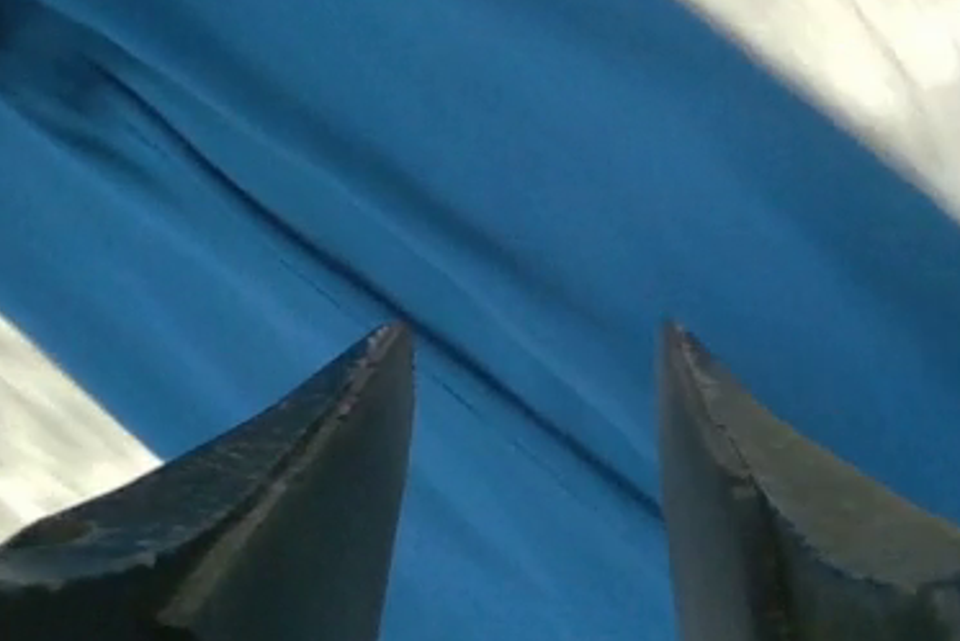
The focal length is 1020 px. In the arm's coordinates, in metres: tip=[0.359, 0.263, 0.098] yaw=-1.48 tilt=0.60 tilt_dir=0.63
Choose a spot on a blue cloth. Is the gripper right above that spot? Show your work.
Blue cloth: pixel (227, 63)
Where the gripper would land: (674, 176)
Error right in the image ≈ -0.116 m
Error up in the image ≈ 0.018 m
Image right, in the arm's axes = (cos(yaw), sin(yaw)) = (cos(-1.48), sin(-1.48)) = (0.091, -0.996)
Image up, in the arm's axes = (-sin(yaw), cos(yaw)) = (0.996, 0.091)
Move = error right × image right + error up × image up = -0.116 × (0.091, -0.996) + 0.018 × (0.996, 0.091) = (0.007, 0.117) m
Target = tip + move = (0.359, 0.263) + (0.007, 0.117) = (0.366, 0.380) m
Length of the move = √(0.007² + 0.117²) = 0.117 m
Lined up (within 0.02 m)? 0.117 ≥ 0.02, so no
